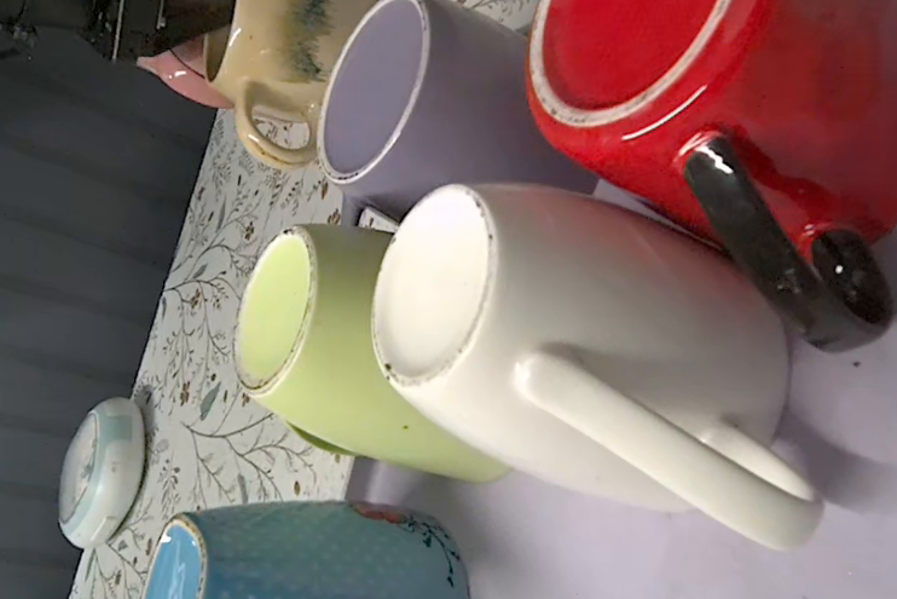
**After a horizontal flip of the image, would the handle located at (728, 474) sit on the left side of the cream mug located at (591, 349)?**
yes

**If a reach ended at the cream mug instead of the handle, which way must the arm go to fix it, right or left?**
right

**If the photo were a map with north at the top, would the cream mug be north of the handle?**
yes

